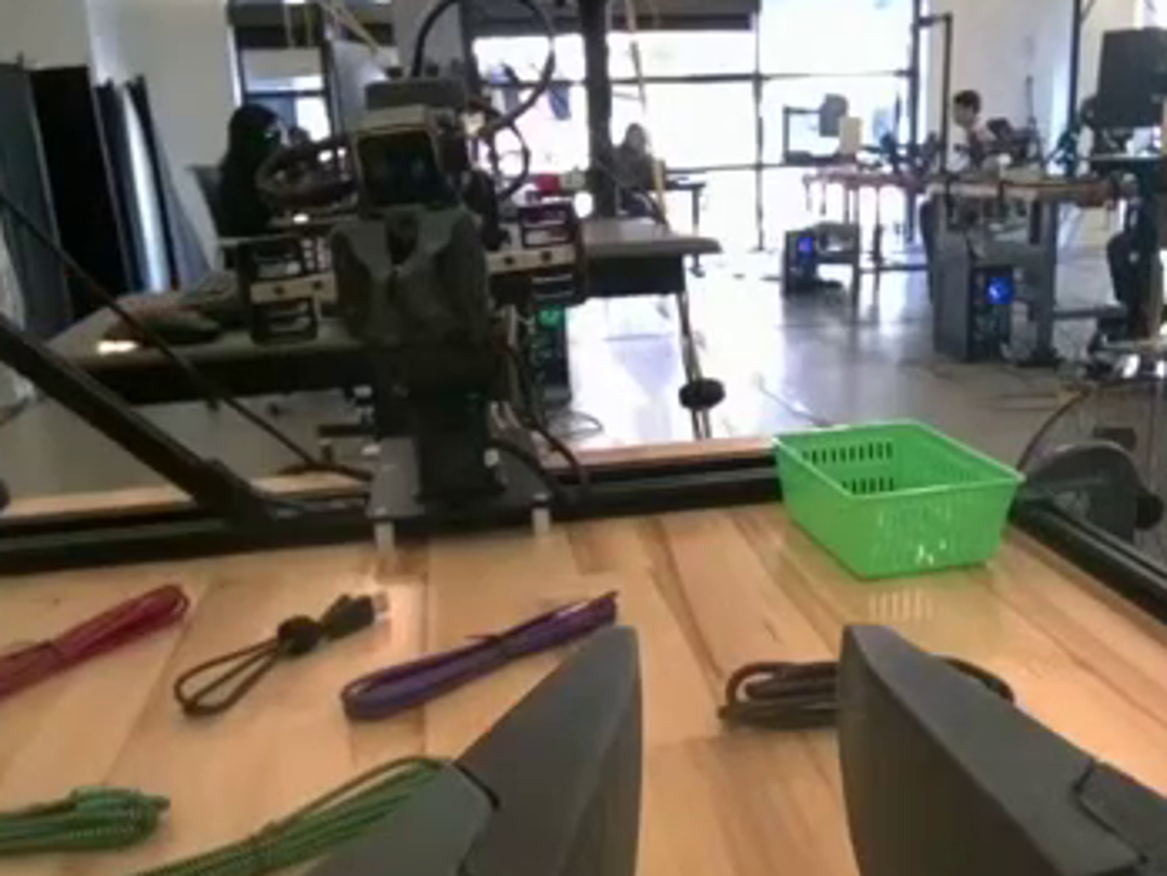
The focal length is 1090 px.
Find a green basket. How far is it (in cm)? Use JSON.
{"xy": [901, 499], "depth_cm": 63.3}
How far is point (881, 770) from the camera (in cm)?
9.1
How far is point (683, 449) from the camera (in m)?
0.90
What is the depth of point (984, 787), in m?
0.07
